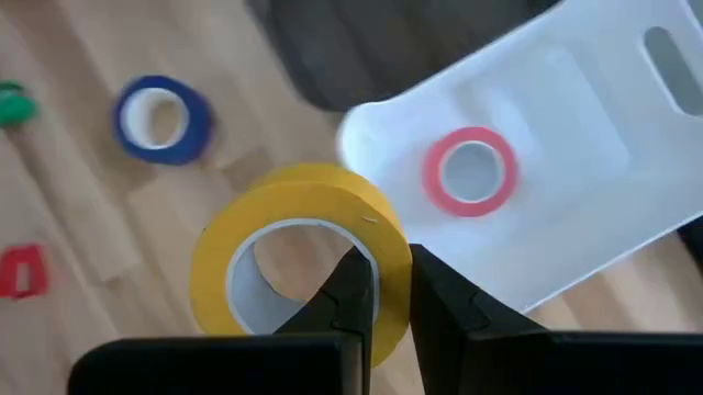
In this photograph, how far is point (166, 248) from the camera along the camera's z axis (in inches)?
10.75

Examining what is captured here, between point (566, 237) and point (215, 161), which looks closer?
point (566, 237)

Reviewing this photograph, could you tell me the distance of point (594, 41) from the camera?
232 mm

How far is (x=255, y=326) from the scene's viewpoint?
10.0 centimetres

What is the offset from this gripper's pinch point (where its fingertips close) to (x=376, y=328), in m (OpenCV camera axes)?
(-0.006, 0.016, -0.014)

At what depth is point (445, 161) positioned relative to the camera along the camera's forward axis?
9.18 inches

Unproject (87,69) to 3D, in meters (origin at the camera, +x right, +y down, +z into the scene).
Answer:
(-0.208, -0.099, 0.269)

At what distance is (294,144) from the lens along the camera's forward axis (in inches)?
10.58

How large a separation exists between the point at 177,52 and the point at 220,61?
34 millimetres

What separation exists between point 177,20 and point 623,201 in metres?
0.344

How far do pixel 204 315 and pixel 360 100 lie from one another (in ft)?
0.669

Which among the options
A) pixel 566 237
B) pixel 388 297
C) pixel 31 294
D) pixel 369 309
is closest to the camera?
pixel 369 309

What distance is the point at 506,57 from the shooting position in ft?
0.843

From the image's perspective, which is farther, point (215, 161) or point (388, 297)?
point (215, 161)

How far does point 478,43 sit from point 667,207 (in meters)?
0.161

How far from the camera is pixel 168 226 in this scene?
0.272 m

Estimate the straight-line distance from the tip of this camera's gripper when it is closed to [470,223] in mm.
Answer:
168

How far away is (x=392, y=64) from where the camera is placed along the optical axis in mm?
264

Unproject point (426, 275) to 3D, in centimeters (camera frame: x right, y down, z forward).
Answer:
(1.6, 1.8, 8.1)

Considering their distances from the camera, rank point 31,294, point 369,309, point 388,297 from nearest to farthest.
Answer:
1. point 369,309
2. point 388,297
3. point 31,294

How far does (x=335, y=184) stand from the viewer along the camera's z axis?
89 millimetres

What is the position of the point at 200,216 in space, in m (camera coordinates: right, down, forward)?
(-0.121, 0.014, 0.271)

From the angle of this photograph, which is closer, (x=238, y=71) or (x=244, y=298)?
(x=244, y=298)

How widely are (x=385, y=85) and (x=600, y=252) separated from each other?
0.176 meters

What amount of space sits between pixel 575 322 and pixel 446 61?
219mm

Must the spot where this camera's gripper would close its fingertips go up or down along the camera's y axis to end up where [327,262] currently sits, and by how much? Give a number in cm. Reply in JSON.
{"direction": "down", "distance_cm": 3.1}

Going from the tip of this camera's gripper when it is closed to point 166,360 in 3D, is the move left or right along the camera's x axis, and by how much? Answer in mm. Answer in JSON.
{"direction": "left", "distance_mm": 30}
